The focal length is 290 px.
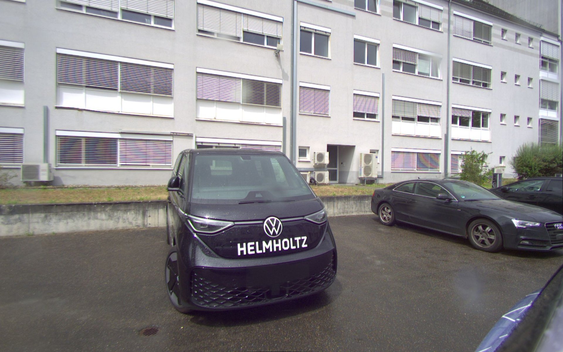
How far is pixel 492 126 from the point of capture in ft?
69.6

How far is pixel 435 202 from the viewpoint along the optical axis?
6.89 metres

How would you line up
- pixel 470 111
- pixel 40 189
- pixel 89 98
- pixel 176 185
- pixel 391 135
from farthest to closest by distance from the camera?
pixel 470 111
pixel 391 135
pixel 89 98
pixel 40 189
pixel 176 185

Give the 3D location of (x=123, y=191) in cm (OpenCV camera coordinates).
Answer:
(-536, 64, 1011)

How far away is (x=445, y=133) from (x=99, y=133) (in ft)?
65.1

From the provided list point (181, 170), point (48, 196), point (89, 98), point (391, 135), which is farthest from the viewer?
point (391, 135)

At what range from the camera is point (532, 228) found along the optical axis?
527 cm

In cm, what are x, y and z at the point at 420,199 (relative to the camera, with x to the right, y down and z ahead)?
(360, 66, 735)

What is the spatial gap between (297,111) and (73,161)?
1015cm

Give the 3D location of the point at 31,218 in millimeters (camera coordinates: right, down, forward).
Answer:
(-5574, 1003, 6591)

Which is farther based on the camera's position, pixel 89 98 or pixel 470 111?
pixel 470 111

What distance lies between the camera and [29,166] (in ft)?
34.8

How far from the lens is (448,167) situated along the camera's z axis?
19.4 meters

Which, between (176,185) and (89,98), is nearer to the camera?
(176,185)

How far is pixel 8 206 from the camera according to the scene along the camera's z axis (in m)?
6.44

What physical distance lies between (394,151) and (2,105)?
61.3 ft

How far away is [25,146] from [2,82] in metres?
2.40

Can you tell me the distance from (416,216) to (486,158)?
44.6ft

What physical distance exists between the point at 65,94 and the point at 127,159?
10.8 feet

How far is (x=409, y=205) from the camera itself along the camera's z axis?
7.57 m

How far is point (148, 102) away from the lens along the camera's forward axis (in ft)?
41.5

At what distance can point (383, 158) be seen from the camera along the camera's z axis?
17258 mm

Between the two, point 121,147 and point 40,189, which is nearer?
point 40,189
